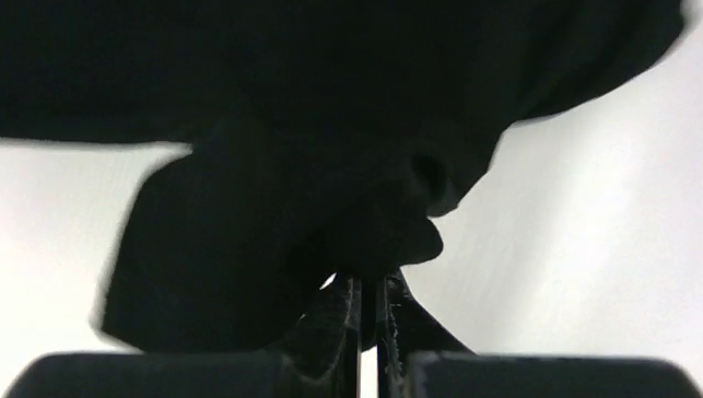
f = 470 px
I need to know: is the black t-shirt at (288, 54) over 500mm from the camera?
No.
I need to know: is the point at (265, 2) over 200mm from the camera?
Yes.
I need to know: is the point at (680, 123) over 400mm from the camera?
No.
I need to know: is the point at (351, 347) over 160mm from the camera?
No.
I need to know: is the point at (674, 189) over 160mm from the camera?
Yes.
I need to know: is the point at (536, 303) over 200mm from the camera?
Yes.
